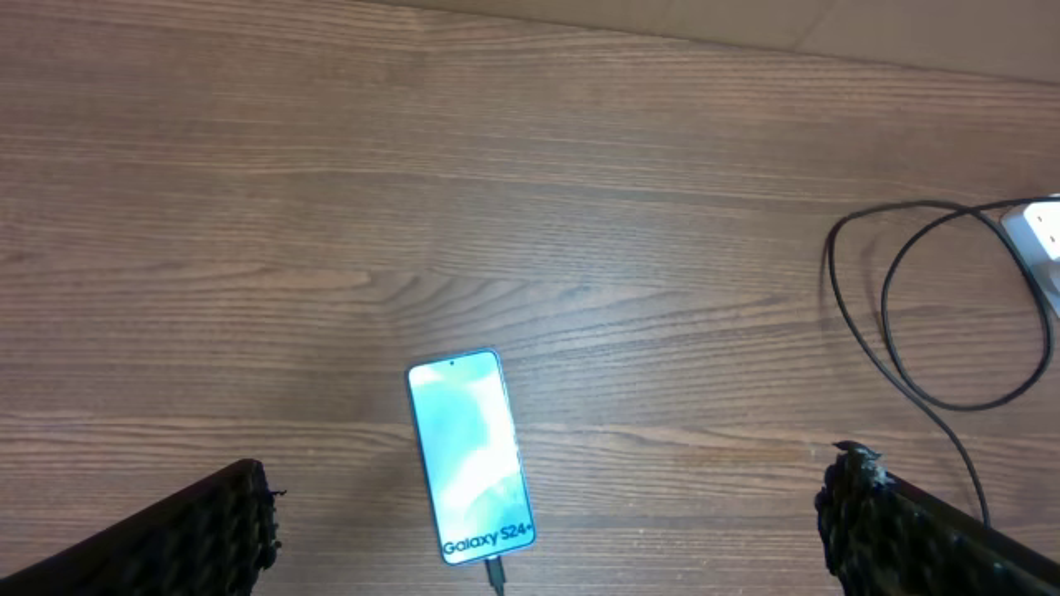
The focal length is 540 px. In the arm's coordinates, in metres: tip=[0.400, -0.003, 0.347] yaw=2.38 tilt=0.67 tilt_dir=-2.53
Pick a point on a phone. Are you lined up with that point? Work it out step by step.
Phone: at (472, 459)
Spot straight below the gripper: (460, 423)
Error right in the picture ≈ 0.010 m
Error up in the picture ≈ -0.028 m
Picture right, in the arm's axes = (cos(yaw), sin(yaw)) = (cos(2.38), sin(2.38)) = (-0.724, 0.690)
Picture up, in the arm's axes = (-sin(yaw), cos(yaw)) = (-0.690, -0.724)
Move = error right · picture right + error up · picture up = 0.010 · (-0.724, 0.690) + (-0.028) · (-0.690, -0.724) = (0.012, 0.027) m
Target = tip + move = (0.400, -0.003) + (0.012, 0.027) = (0.412, 0.024) m
Distance to move = √(0.012² + 0.027²) = 0.030 m
Lined up (within 0.02 m)? 0.030 ≥ 0.02, so no
